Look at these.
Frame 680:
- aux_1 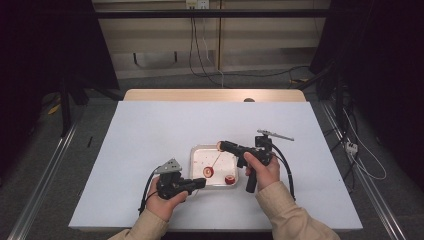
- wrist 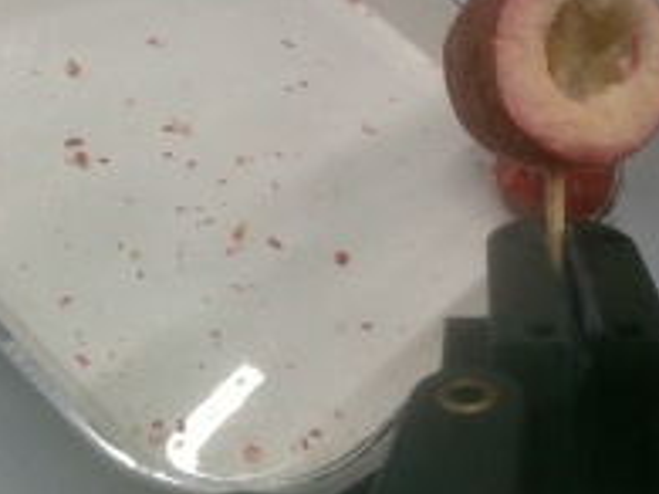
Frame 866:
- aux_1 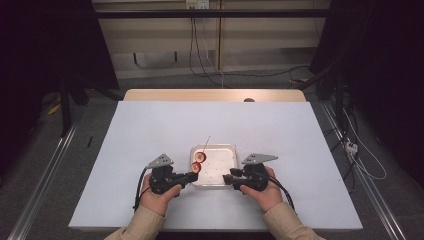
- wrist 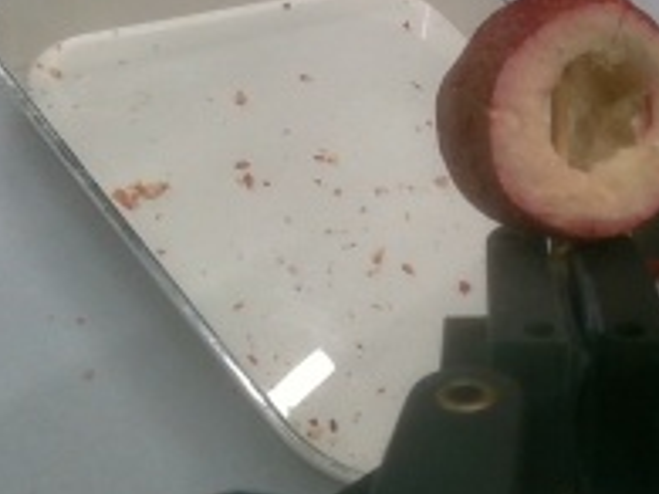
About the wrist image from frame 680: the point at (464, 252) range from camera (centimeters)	17.4
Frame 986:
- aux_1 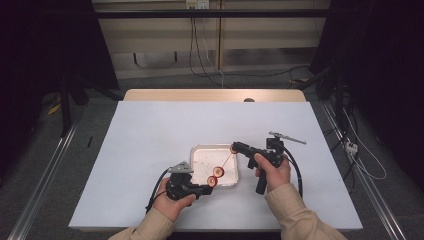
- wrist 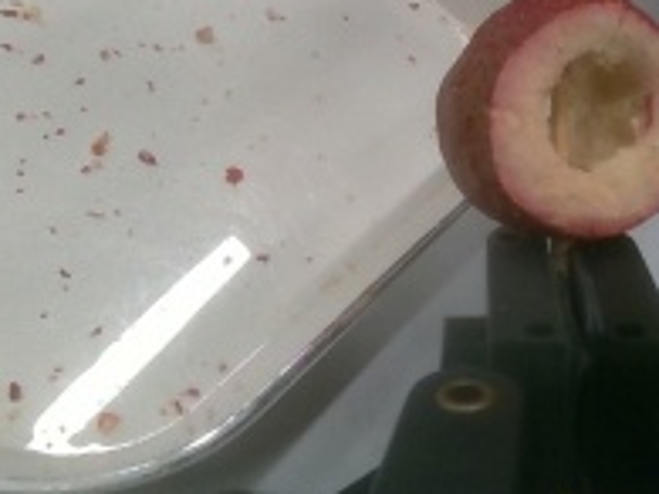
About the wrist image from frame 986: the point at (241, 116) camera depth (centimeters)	14.6
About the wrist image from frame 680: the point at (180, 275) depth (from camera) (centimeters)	15.1
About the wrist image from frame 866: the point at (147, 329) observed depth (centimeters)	15.2
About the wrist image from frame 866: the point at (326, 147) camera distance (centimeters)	19.1
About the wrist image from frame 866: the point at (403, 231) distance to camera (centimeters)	18.0
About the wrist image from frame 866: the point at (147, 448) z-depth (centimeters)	13.8
